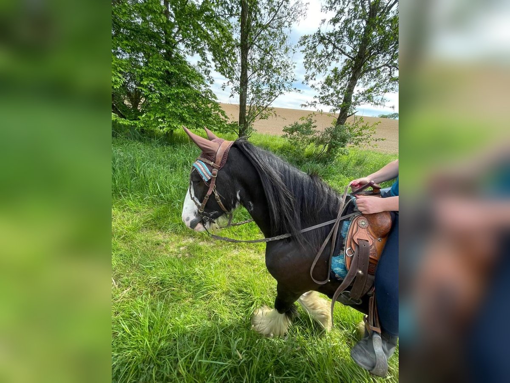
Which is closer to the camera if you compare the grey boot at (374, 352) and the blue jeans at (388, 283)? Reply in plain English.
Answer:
Comparing how far the grey boot at (374, 352) and the blue jeans at (388, 283) are from the camera, the nearer is the blue jeans.
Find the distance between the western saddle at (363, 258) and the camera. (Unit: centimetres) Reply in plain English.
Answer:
The distance from the camera to the western saddle at (363, 258) is 130.6cm.
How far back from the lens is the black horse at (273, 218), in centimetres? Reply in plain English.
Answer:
The depth of the black horse at (273, 218) is 143.4cm.
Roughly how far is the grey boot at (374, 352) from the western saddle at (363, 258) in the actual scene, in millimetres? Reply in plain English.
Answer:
The direct distance between the grey boot at (374, 352) and the western saddle at (363, 258) works out to 595mm.
